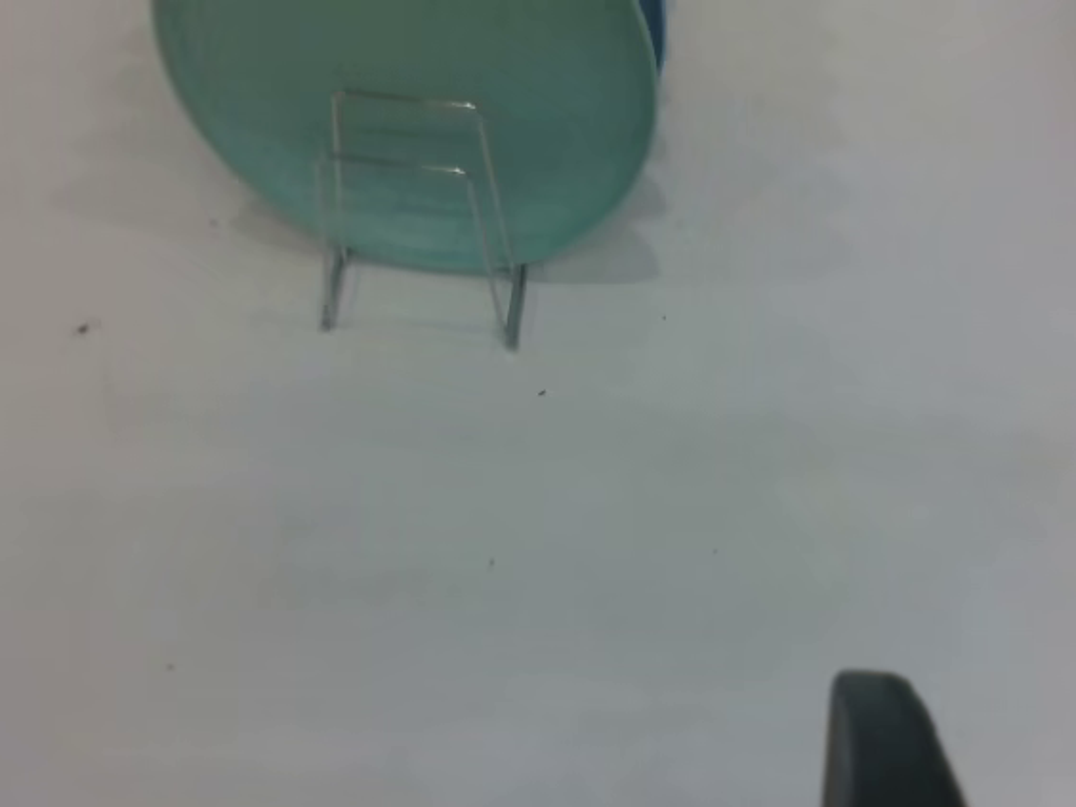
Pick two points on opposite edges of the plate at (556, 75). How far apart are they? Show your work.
True size: about 19.7 cm
Edge pixels: (205, 135), (651, 135)
Apparent size = 651 - 205 = 446 px
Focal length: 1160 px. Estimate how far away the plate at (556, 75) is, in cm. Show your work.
Depth = focal length * true size / apparent size = 1160 * 19.7 / 446 = 51.2 cm
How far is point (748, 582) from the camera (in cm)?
47.0
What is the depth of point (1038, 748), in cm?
43.7
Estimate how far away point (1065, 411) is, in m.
0.52
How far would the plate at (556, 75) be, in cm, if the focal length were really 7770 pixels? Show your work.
Depth = focal length * true size / apparent size = 7770 * 19.7 / 446 = 343.2 cm
